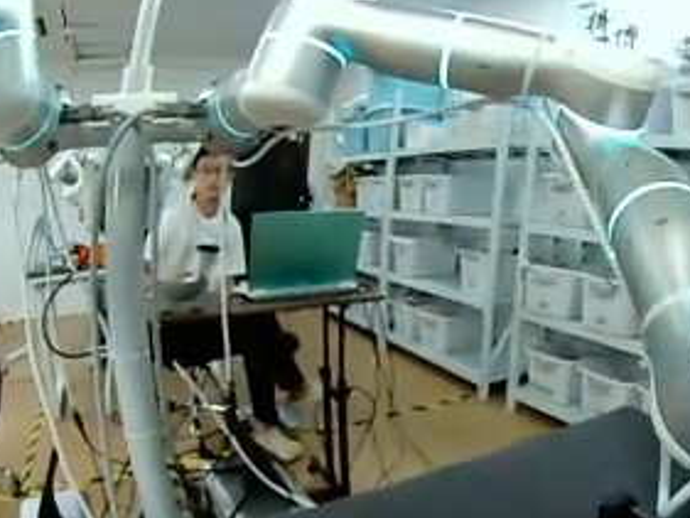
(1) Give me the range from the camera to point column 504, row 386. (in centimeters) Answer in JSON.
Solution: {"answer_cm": 255}
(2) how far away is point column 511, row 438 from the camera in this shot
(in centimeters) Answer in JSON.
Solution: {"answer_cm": 202}
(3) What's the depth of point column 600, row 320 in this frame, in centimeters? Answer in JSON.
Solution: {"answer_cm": 179}
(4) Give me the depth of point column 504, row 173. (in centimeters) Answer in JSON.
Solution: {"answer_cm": 244}
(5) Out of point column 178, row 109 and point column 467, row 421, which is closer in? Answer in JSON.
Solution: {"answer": "point column 178, row 109"}
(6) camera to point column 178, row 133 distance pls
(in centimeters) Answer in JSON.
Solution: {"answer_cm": 120}
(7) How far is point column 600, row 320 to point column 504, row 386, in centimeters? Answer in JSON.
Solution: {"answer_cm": 89}
